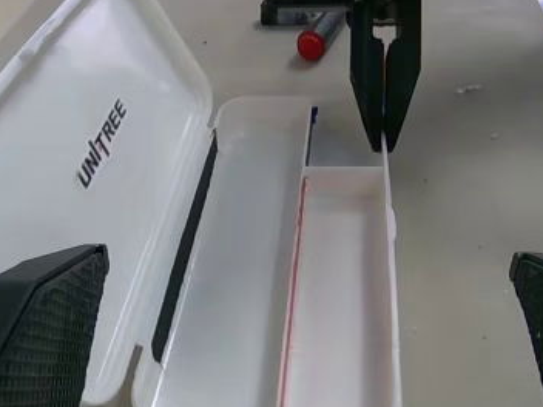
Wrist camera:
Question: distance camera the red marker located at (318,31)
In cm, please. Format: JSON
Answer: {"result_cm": 39.0}

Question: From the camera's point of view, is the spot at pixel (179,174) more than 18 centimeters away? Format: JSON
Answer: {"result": true}

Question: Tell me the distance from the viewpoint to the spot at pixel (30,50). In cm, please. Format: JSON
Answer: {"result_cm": 21.1}

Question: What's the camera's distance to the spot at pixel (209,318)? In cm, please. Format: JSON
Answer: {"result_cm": 24.3}

